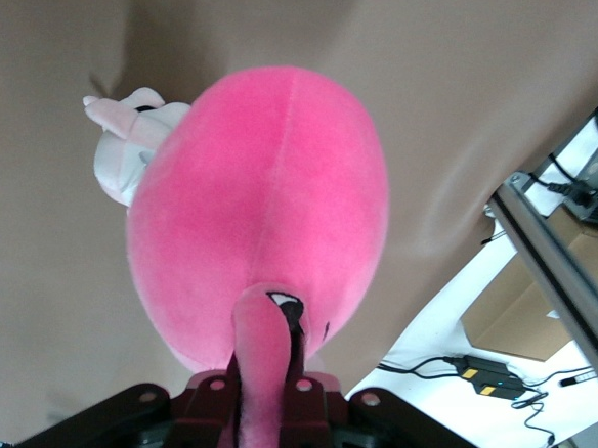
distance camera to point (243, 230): 15.9 cm
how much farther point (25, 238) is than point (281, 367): 54.2 cm
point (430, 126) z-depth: 54.6 cm
